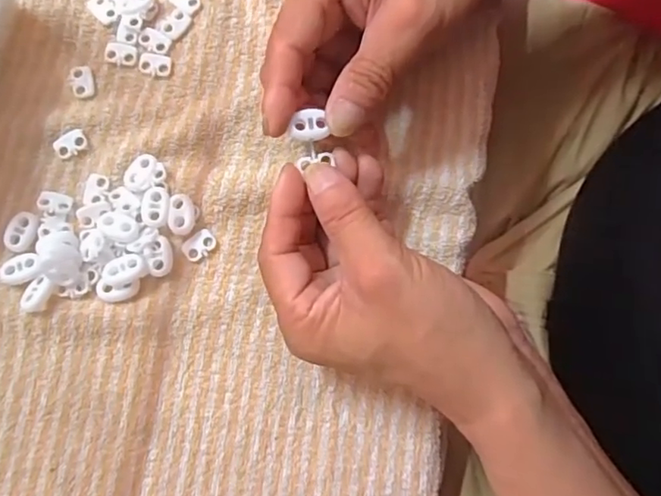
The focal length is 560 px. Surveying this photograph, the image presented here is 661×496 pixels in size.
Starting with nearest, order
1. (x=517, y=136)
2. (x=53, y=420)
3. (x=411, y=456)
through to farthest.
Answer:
(x=53, y=420), (x=411, y=456), (x=517, y=136)

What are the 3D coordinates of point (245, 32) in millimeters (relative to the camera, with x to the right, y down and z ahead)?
(-50, -126, 316)

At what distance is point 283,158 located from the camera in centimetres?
30.9

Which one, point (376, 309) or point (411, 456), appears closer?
point (376, 309)

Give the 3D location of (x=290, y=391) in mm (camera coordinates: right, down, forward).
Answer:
(-22, 75, 297)

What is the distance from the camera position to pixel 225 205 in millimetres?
299

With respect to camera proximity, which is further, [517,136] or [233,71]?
[517,136]

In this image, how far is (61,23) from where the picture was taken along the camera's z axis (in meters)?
0.297

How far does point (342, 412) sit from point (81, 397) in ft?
0.448

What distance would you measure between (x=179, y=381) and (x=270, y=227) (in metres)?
0.100

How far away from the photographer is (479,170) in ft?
1.079

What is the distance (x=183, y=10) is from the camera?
0.309 meters

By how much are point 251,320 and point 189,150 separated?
0.100 meters

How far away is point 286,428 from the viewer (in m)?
0.295

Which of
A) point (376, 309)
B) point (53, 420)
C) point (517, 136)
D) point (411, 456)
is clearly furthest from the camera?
point (517, 136)

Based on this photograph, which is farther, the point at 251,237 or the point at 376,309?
the point at 251,237

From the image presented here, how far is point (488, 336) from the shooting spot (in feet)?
0.775

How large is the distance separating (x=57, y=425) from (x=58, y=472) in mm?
23

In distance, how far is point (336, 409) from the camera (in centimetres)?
30.1

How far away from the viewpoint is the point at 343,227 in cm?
24.4

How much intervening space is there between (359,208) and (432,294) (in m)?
0.047

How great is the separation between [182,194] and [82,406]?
12.3 cm

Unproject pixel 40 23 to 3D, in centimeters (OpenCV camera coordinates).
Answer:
(-16.8, -13.1, 29.5)
